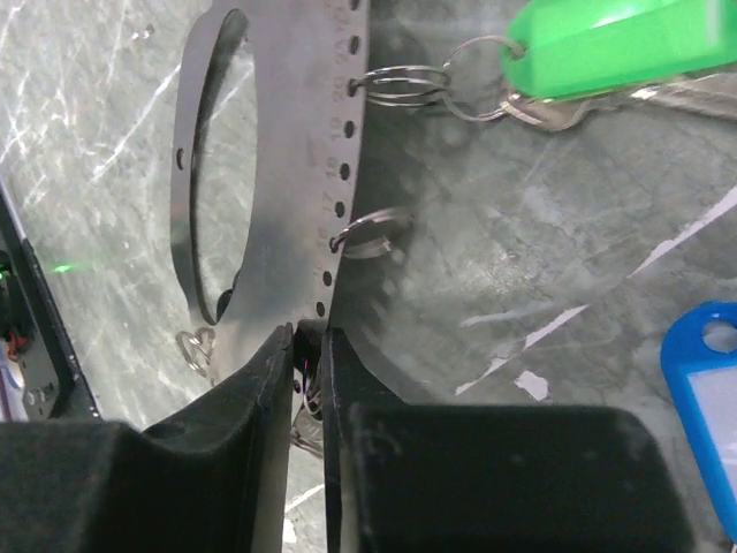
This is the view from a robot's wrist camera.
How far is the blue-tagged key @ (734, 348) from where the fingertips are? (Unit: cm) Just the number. 9.9
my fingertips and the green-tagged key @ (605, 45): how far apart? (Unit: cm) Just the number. 10.1
